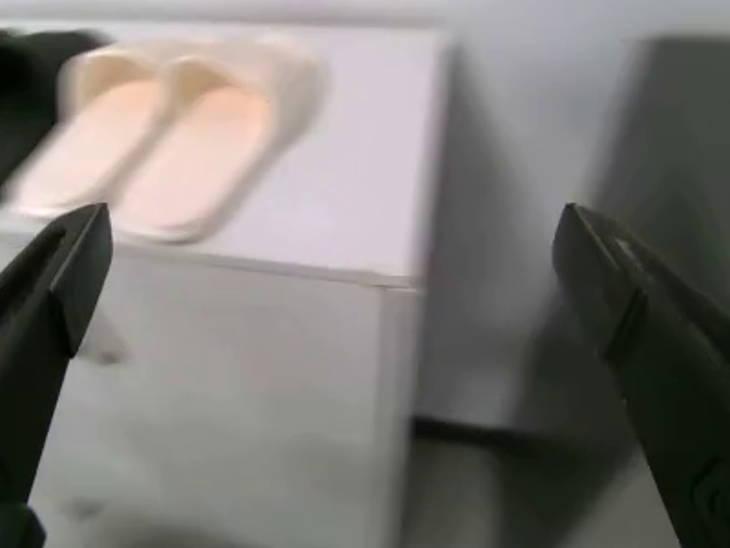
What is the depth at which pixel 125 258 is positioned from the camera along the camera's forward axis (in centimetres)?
37.6

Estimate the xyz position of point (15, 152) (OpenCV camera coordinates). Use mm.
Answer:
(-253, -88, 404)

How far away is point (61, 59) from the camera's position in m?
0.462

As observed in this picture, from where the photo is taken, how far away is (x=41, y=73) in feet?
1.474

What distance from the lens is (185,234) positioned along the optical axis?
368 mm

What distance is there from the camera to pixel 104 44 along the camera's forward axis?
488mm

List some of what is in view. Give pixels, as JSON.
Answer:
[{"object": "cream slippers", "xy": [165, 126]}]

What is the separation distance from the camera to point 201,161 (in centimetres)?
40.1

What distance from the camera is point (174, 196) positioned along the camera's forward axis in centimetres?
38.1

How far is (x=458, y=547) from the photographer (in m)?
0.892

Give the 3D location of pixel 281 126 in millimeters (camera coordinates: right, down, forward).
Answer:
(-60, -105, 422)
